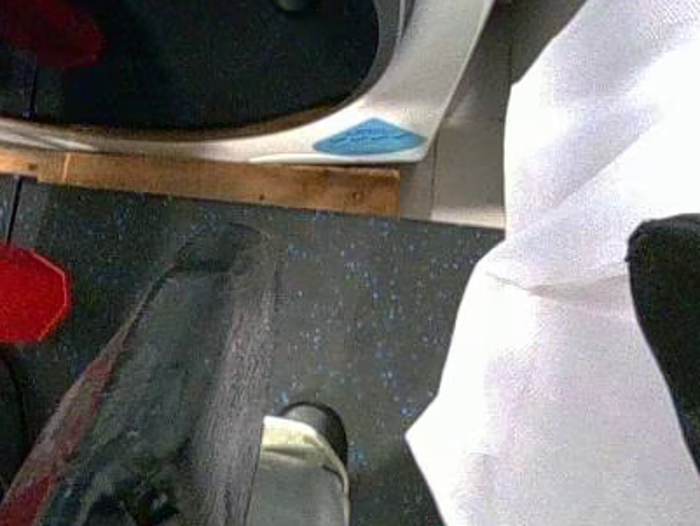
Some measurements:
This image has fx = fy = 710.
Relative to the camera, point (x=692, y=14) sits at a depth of 184mm.
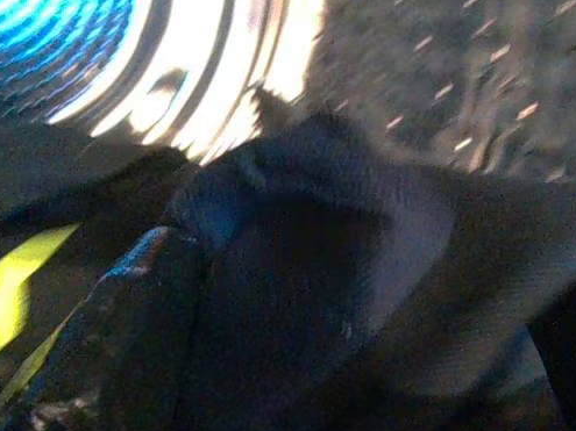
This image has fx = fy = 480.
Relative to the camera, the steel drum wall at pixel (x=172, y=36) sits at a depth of 463mm.
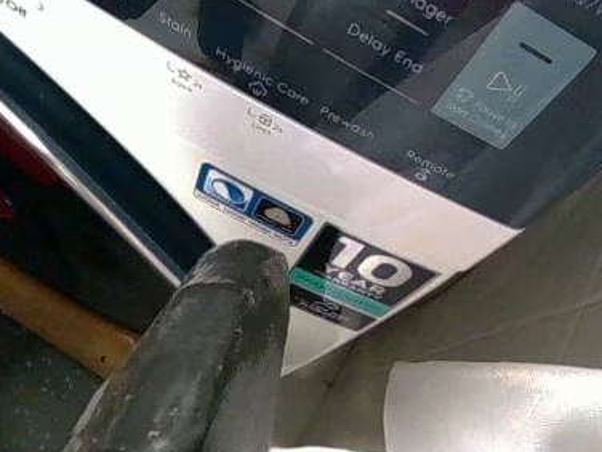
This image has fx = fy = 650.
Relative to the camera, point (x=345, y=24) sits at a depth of 168mm.
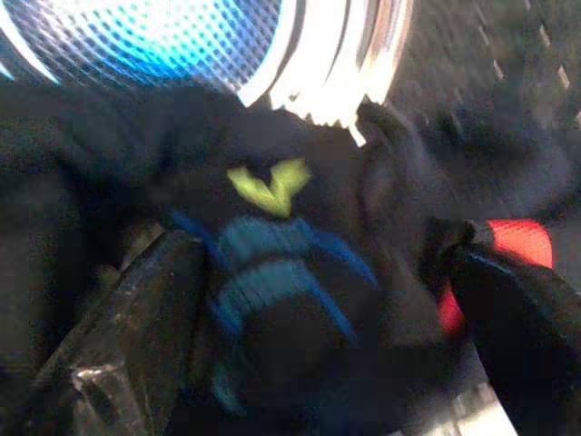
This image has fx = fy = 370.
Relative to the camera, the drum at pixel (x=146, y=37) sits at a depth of 440mm.
